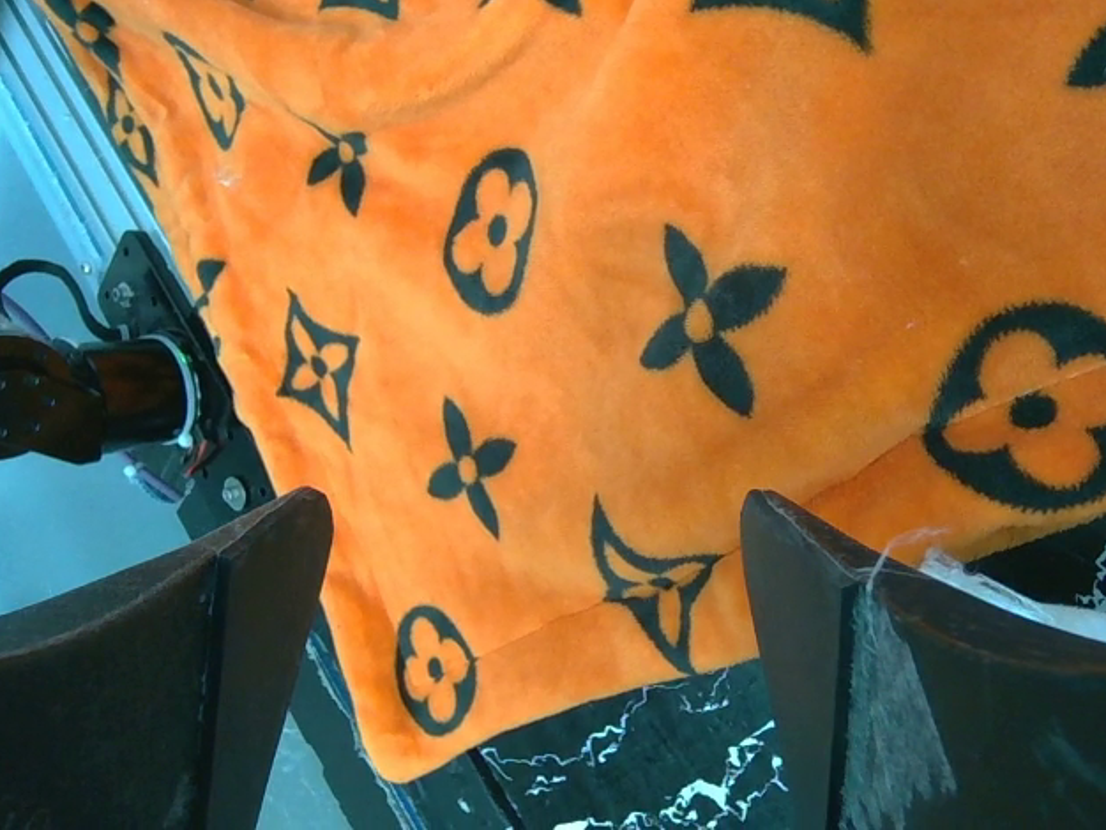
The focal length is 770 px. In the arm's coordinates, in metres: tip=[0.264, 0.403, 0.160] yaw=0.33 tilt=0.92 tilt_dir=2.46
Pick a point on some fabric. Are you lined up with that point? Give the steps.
Fabric: pixel (645, 248)
Where the gripper would land if lowered straight down: (726, 435)
Gap right in the image ≈ -0.026 m
Gap up in the image ≈ 0.056 m
Image right, in the arm's axes = (cos(yaw), sin(yaw)) = (cos(0.33), sin(0.33)) = (0.946, 0.324)
Image up, in the arm's axes = (-sin(yaw), cos(yaw)) = (-0.324, 0.946)
Move = gap right * image right + gap up * image up = -0.026 * (0.946, 0.324) + 0.056 * (-0.324, 0.946) = (-0.043, 0.045) m
Goal = tip + move = (0.264, 0.403) + (-0.043, 0.045) = (0.221, 0.448) m
Distance to move = sqrt((-0.043)^2 + 0.045^2) = 0.062 m
Lined up (within 0.02 m)? 0.062 >= 0.02, so no
